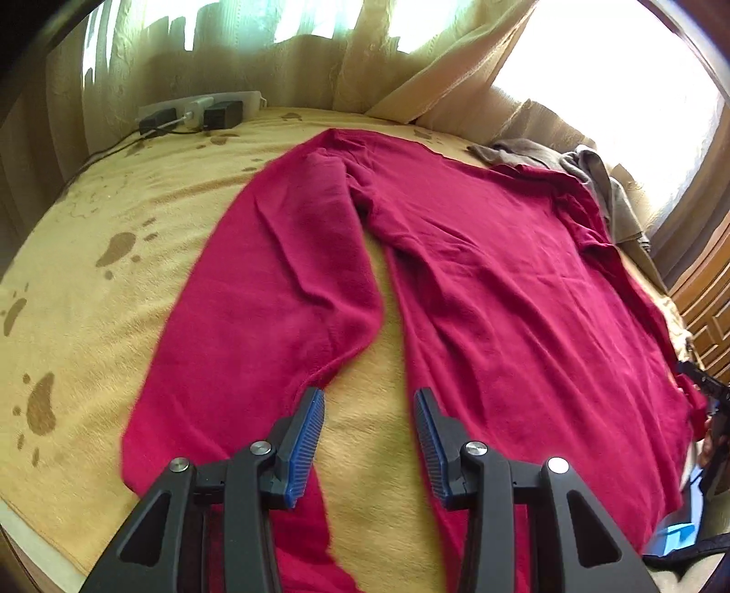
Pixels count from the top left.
Seen from the camera, the spot at pixel [347, 231] lies at a depth of 6.8 inches.
In this photo, of the spot at pixel [383, 395] and the spot at pixel [362, 136], the more distant one is the spot at pixel [362, 136].
The camera is separated from the spot at pixel [479, 434] by 4.9 inches.
Checking the spot at pixel [253, 399] against the spot at pixel [573, 325], the one with less depth is the spot at pixel [253, 399].
